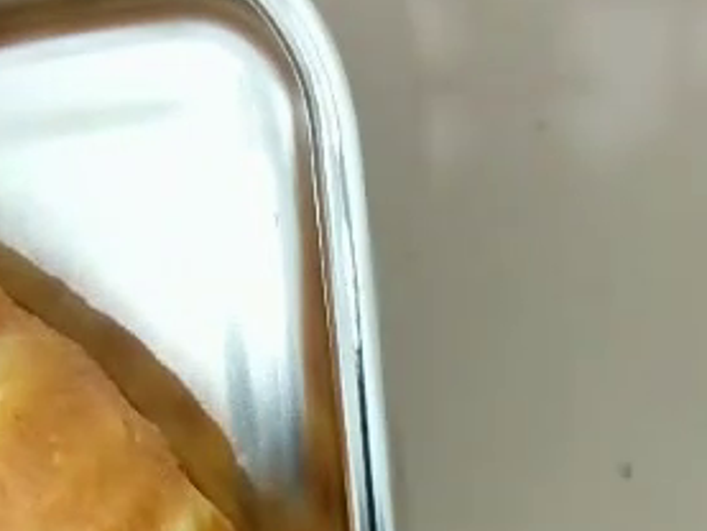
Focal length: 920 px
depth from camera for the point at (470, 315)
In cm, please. 17.8 cm.
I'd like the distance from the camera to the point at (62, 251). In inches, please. The depth is 7.2 in.
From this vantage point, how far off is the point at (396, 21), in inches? 6.5 in or so.
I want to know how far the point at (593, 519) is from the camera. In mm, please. The point at (593, 519) sits about 185 mm away.
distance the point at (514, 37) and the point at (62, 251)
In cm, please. Estimated: 9.6 cm.
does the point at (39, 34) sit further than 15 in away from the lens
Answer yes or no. No
